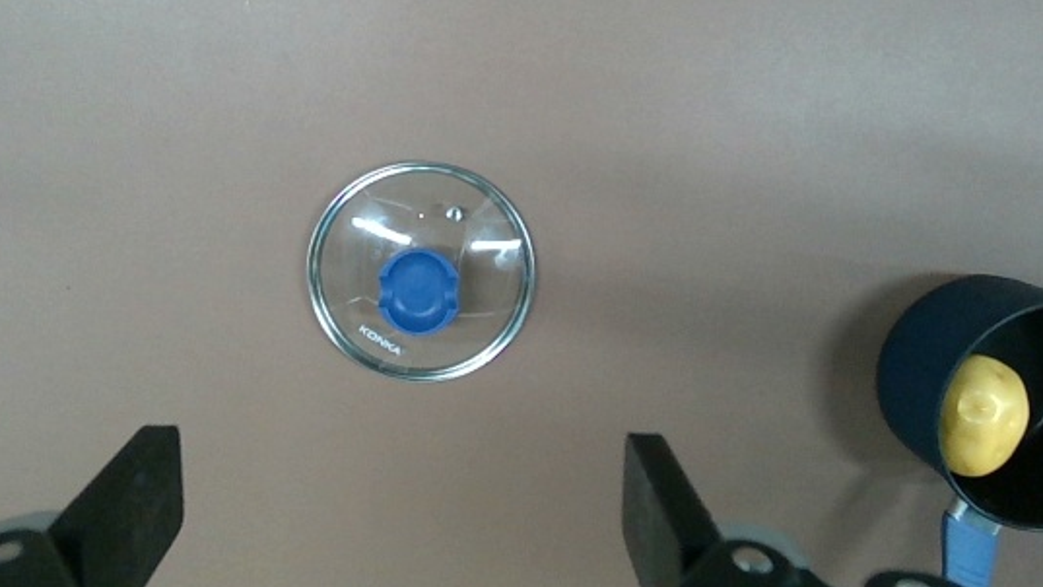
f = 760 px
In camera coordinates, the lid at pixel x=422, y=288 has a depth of 516 mm.
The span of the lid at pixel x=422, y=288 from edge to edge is 171 mm.
